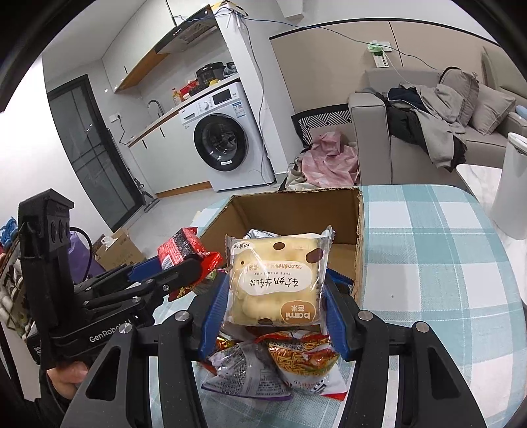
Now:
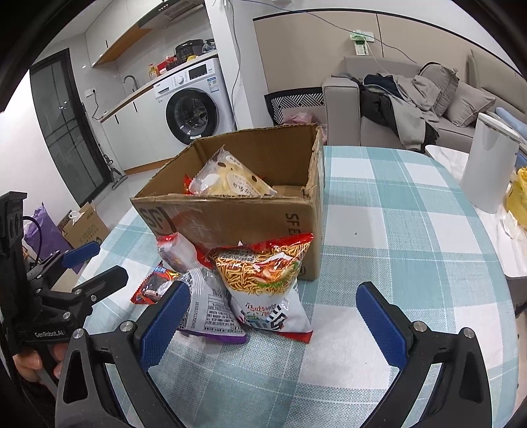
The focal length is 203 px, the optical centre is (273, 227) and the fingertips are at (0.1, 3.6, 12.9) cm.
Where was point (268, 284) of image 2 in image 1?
[315, 370]
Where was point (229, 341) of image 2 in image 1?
[275, 399]
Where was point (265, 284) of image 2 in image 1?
[312, 370]
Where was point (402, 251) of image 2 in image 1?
[433, 312]
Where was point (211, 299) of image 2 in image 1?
[263, 372]
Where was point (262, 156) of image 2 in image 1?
[305, 219]
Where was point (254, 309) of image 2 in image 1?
[301, 384]
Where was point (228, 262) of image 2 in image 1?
[280, 350]
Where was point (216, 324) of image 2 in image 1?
[266, 390]
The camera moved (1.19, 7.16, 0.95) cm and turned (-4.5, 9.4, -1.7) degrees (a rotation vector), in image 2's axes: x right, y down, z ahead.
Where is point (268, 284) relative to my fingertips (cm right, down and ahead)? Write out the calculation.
Match in image 1: (315, 370)
Lens distortion: too large to triangulate
Estimated depth ~ 14.5 cm
Right of the camera = (x - centre x) * depth / focal length = (268 - 273) * 14.5 / 203 = -0.4 cm
Down from the camera = (y - centre y) * depth / focal length = (284 - 227) * 14.5 / 203 = 4.1 cm
From the fingertips = (right, down, depth) - fingertips = (-0.4, 4.1, 14.5) - (0.1, 3.6, 12.9) = (-0.5, 0.5, 1.6) cm
Would the fingertips close on that exact spot? maybe
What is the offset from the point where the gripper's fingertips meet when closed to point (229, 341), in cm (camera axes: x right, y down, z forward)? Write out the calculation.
Match in image 1: (275, 399)
Lens distortion: too large to triangulate
Estimated depth ~ 17.2 cm
Right of the camera ~ -4.3 cm
Down from the camera ~ 11.1 cm
From the fingertips = (right, down, depth) - fingertips = (-4.3, 11.1, 17.2) - (0.1, 3.6, 12.9) = (-4.4, 7.5, 4.3) cm
Would the fingertips close on that exact spot? no
